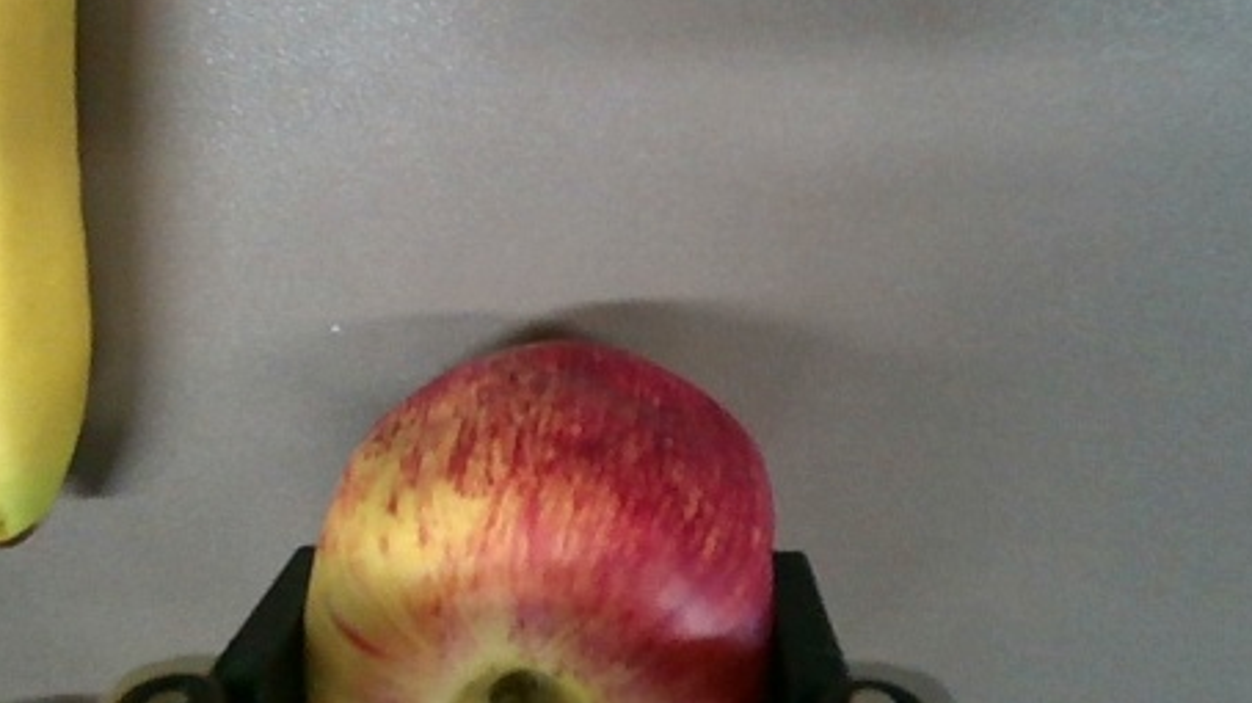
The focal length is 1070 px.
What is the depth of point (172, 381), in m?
0.191
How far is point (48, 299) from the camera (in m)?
0.165
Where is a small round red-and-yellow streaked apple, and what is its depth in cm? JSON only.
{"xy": [541, 591], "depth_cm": 12.2}
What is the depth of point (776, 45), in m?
0.171
